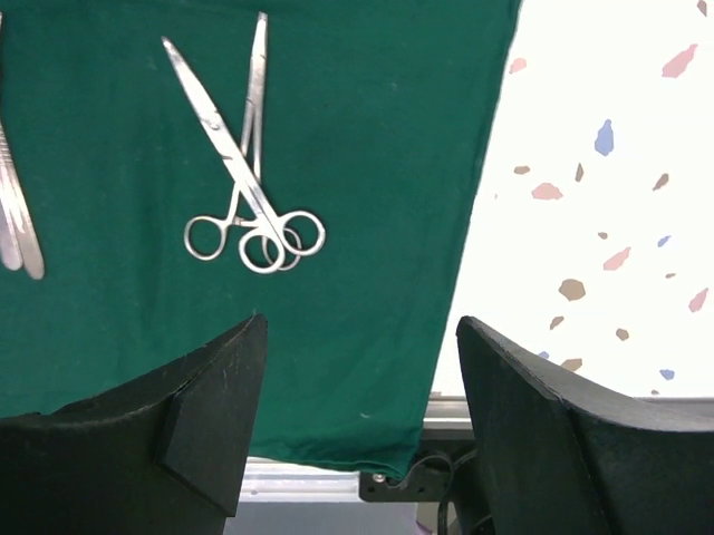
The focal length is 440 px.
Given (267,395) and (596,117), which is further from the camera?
(267,395)

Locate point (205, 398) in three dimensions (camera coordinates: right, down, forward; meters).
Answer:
(-0.034, 0.026, 0.093)

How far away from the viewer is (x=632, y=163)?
0.26 metres

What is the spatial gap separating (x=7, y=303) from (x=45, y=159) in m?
0.10

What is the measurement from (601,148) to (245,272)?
23.0 centimetres

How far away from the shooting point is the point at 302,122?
0.24 m

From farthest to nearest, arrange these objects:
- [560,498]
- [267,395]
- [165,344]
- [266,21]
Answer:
[267,395], [165,344], [266,21], [560,498]

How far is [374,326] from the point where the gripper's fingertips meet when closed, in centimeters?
15.0

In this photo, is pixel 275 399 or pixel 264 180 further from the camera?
pixel 275 399

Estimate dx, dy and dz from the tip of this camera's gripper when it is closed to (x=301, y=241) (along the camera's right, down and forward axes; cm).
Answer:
(-3.8, -3.8, 12.1)

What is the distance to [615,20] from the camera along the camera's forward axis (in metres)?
0.23

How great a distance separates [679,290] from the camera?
0.30 meters

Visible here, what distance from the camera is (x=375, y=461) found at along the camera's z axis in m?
0.34

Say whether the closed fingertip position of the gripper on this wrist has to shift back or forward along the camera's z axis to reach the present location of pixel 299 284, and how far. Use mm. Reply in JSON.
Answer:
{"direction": "forward", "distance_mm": 133}

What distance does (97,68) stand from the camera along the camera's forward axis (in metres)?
0.23

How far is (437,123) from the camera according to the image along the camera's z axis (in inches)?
9.71

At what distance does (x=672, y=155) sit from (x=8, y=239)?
405 mm

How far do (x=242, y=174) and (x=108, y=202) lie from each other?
82 mm

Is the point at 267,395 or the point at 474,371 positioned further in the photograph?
the point at 267,395

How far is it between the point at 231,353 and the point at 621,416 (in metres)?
0.09

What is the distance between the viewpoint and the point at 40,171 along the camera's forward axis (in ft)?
0.81

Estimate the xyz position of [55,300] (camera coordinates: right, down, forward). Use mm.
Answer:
(-200, 17, 280)

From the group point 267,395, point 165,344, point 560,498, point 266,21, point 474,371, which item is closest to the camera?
point 560,498

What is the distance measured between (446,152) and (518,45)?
6.7 cm

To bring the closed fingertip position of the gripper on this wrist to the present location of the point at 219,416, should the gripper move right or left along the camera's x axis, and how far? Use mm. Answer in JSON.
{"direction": "left", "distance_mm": 32}

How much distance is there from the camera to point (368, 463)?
0.34m

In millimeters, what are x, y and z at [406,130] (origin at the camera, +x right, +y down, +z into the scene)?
(23, -81, 248)
